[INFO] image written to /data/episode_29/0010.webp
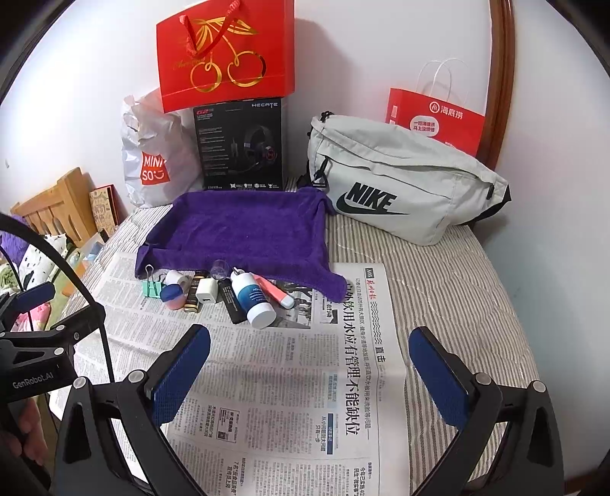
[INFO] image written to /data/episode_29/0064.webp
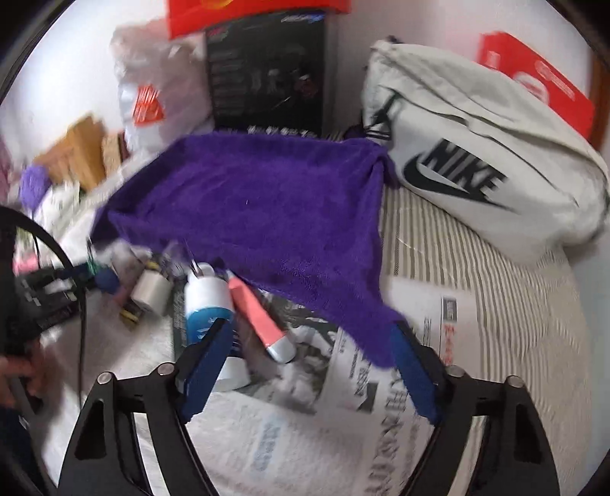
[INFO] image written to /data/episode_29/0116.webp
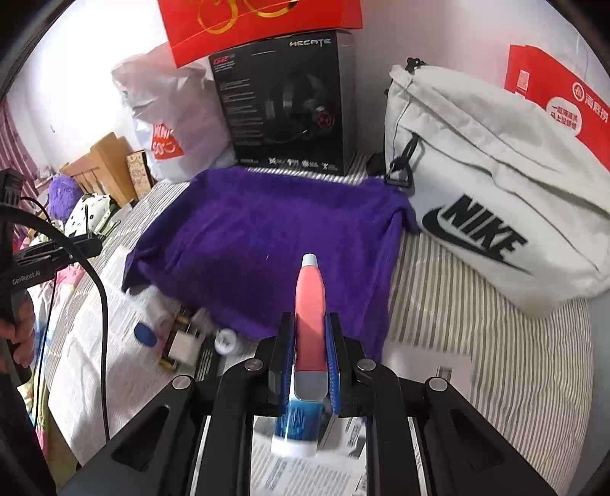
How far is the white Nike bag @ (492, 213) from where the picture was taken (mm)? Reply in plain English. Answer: Its depth is about 167 mm.
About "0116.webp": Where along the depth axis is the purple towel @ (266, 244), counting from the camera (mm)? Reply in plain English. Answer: That's 285 mm.
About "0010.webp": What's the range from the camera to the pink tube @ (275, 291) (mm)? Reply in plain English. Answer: I'd say 326 mm.
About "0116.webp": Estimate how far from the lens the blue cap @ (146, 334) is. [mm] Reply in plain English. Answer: Roughly 194 mm from the viewpoint.
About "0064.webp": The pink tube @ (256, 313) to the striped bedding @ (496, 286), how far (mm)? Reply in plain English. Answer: I get 232 mm.
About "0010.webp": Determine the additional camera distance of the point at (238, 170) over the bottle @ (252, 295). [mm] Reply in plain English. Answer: Looks like 226 mm.
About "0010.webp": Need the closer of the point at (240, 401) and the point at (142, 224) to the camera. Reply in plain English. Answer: Going with the point at (240, 401).
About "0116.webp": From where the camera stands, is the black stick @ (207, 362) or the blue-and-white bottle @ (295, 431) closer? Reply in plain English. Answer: That would be the blue-and-white bottle.
